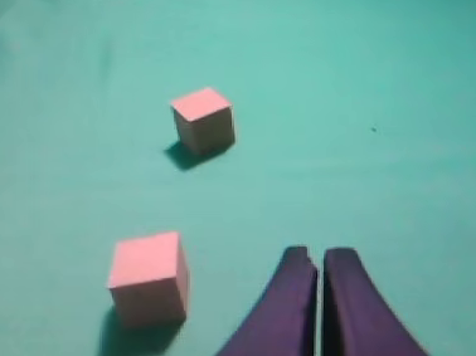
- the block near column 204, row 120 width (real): 4 centimetres
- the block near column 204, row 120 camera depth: 40 centimetres
